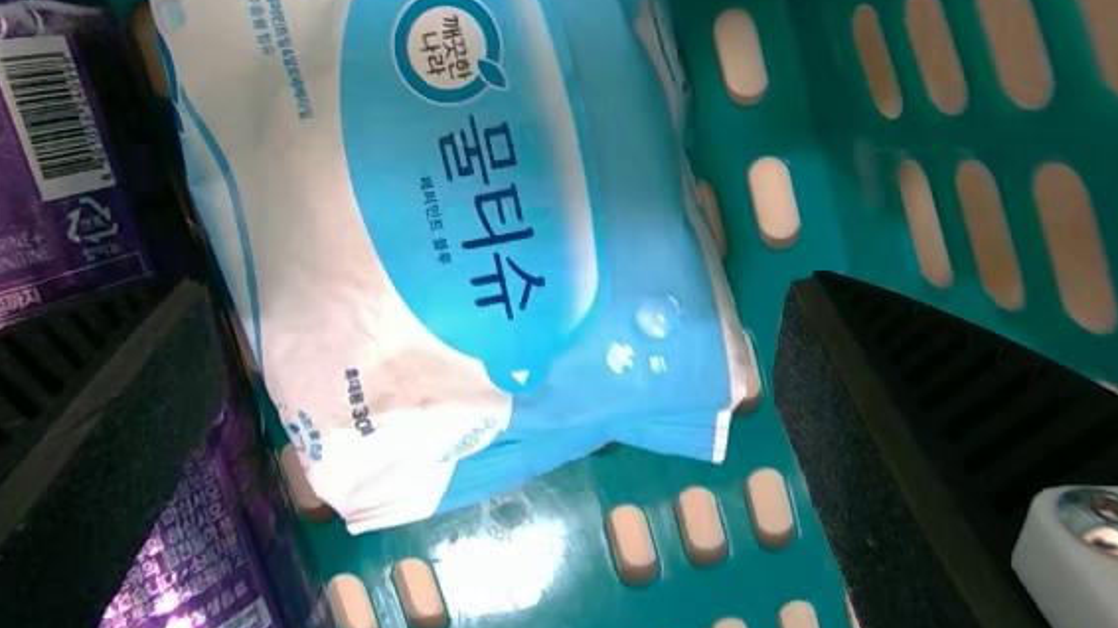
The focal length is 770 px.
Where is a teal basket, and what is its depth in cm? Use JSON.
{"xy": [933, 10], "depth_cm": 13.1}
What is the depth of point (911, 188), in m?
0.15
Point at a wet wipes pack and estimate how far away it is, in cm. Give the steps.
Pixel: (419, 52)
Opposite edges: (187, 178), (683, 91)
Apparent size = √((683 - 187)² + (178 - 91)²) = 504 px
True size ≈ 9.3 cm
Distance from the camera = focal length × true size / apparent size = 770 × 9.3 / 504 = 14.2 cm
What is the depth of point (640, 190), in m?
0.14
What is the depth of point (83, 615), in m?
0.08
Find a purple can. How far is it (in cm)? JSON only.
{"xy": [28, 230], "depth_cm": 13.0}
